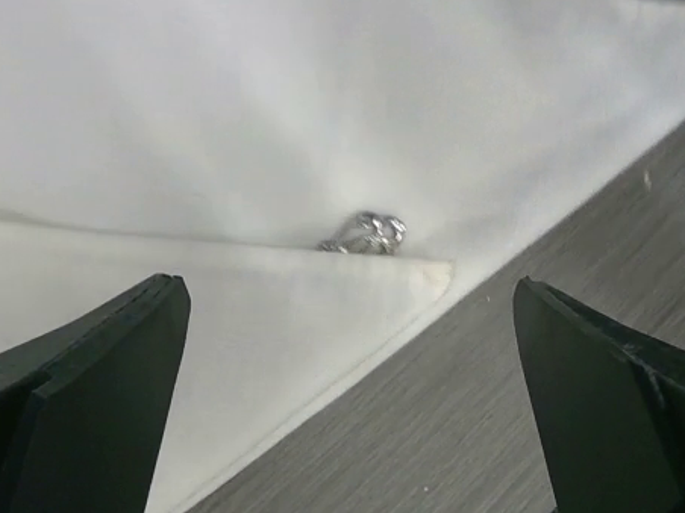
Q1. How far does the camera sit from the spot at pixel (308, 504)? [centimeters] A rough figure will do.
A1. The spot at pixel (308, 504) lies at roughly 27 centimeters from the camera.

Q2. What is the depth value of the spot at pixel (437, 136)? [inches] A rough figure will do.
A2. The camera sees the spot at pixel (437, 136) at a depth of 11 inches.

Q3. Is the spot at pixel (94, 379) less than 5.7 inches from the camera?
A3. yes

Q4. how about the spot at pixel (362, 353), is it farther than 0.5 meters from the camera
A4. no

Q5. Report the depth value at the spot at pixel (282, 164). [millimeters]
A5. The distance between the lens and the spot at pixel (282, 164) is 254 millimeters.

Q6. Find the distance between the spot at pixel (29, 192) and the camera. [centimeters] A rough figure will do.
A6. Seen from the camera, the spot at pixel (29, 192) lies at a depth of 23 centimeters.

